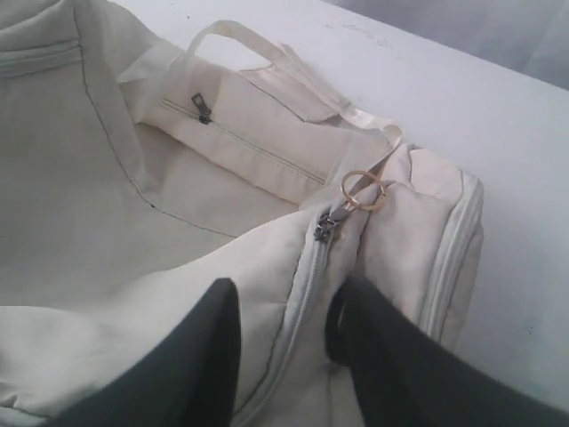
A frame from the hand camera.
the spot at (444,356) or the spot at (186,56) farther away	The spot at (186,56)
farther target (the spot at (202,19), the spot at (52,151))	The spot at (202,19)
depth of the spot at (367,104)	51.4 cm
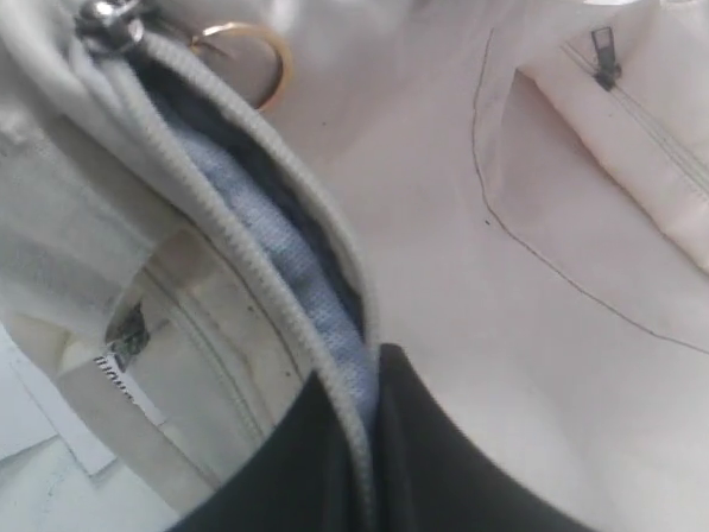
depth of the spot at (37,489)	28.8 cm
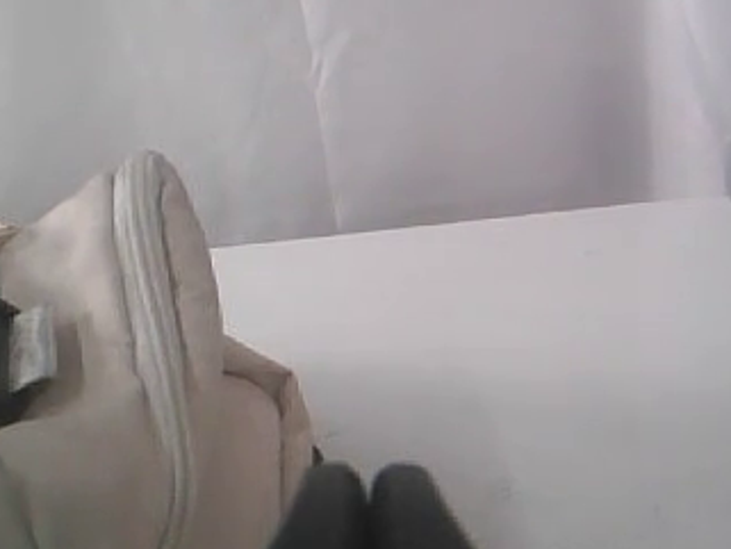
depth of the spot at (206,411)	30.8 cm
